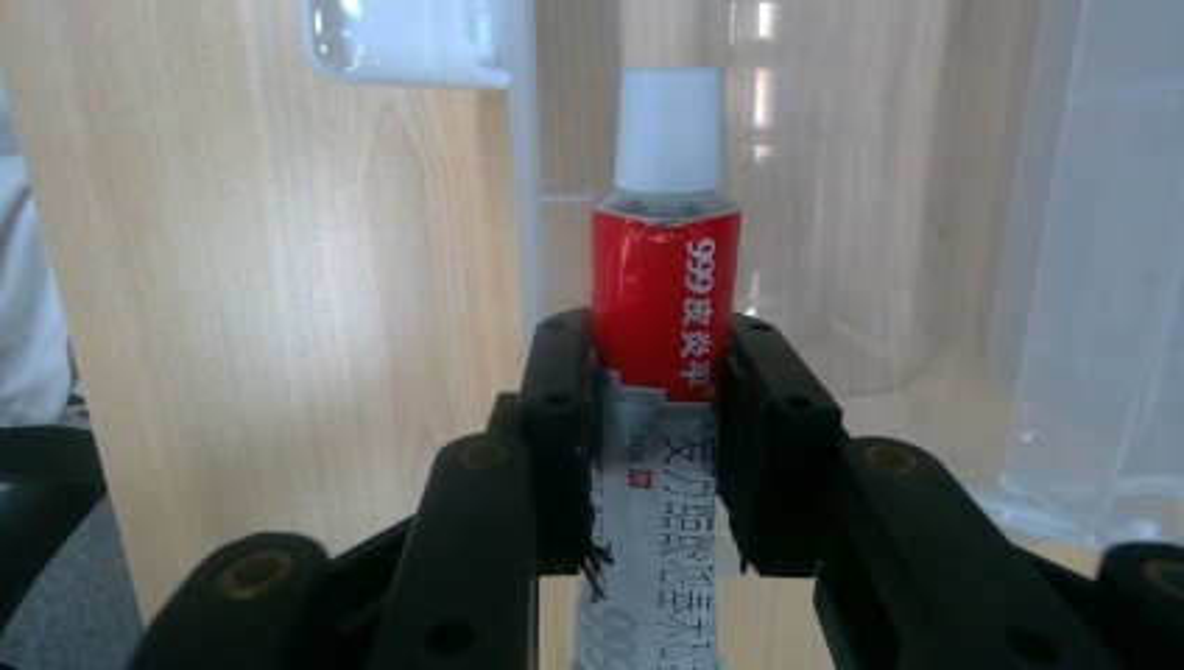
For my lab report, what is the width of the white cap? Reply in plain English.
To grasp the white cap, the gripper must open about 1.4 cm.
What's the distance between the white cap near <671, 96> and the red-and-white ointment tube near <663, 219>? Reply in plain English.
The actual distance between the white cap near <671, 96> and the red-and-white ointment tube near <663, 219> is close to 1.7 cm.
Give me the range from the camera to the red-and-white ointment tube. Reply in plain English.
The range from the camera to the red-and-white ointment tube is 8.2 cm.
